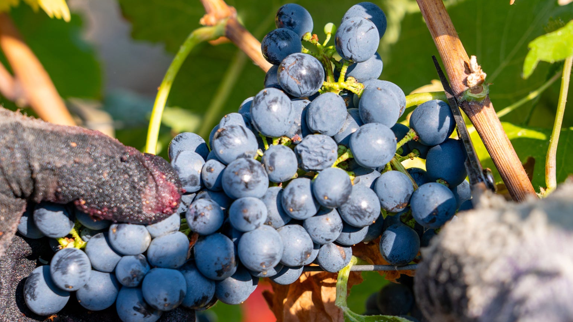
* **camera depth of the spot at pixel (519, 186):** 21.8 cm
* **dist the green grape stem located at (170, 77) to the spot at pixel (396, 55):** 14.0 cm
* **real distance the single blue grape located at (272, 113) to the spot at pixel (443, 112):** 4.9 cm
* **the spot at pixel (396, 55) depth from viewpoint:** 37.6 cm
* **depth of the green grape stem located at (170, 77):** 27.0 cm
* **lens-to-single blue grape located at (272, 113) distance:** 21.5 cm
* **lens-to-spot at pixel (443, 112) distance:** 22.1 cm
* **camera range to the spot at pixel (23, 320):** 22.2 cm
